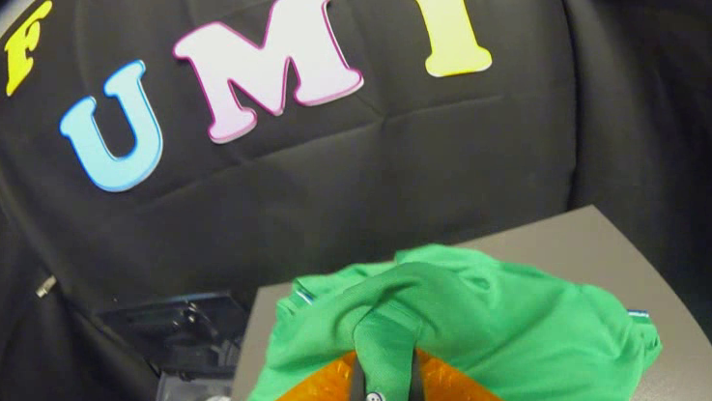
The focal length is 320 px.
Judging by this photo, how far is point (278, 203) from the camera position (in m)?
0.736

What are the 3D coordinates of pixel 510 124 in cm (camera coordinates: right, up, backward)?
(36.8, 22.0, -68.5)

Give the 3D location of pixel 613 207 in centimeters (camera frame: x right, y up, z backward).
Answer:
(63.9, -0.6, -60.0)

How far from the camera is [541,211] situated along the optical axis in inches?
32.31

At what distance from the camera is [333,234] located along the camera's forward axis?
78.8 cm

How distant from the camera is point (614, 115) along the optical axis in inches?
19.94

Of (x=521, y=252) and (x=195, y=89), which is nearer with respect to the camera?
(x=521, y=252)

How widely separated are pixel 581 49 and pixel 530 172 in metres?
0.405

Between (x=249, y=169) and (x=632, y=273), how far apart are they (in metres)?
0.710

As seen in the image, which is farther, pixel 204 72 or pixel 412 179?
pixel 412 179

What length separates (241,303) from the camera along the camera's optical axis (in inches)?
14.05

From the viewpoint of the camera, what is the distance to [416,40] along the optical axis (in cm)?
59.9

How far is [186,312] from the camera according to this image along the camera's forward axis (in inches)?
14.30

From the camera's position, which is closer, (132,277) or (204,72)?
(204,72)

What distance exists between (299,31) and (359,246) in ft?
2.011

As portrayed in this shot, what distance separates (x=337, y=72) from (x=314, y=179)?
0.277 meters

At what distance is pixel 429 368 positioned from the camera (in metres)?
0.118

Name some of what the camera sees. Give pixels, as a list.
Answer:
- grey tabletop [681, 372]
